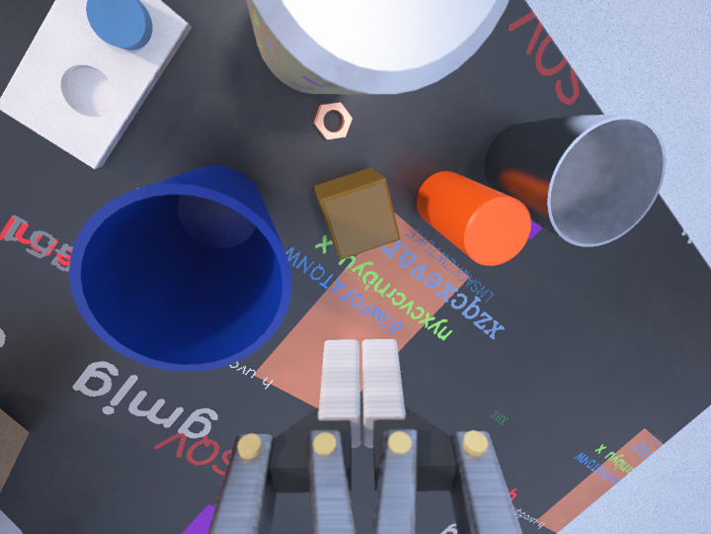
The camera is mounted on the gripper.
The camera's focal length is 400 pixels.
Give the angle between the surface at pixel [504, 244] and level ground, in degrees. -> 0 deg
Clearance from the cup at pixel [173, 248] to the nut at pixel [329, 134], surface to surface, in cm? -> 4.2 cm
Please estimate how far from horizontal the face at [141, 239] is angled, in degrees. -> 84 deg
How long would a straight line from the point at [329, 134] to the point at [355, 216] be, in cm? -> 4.3 cm
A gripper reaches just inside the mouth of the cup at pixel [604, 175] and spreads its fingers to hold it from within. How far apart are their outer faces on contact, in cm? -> 5.3 cm
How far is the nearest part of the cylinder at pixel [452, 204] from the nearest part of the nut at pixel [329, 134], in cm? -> 5.3 cm
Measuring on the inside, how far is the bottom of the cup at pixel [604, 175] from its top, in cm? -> 6.2 cm
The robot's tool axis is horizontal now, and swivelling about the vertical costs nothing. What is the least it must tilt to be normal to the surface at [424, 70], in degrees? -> 46 deg
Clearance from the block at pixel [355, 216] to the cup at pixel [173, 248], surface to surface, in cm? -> 2.5 cm
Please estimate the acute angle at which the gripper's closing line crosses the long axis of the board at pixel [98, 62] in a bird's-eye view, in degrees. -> 48 deg
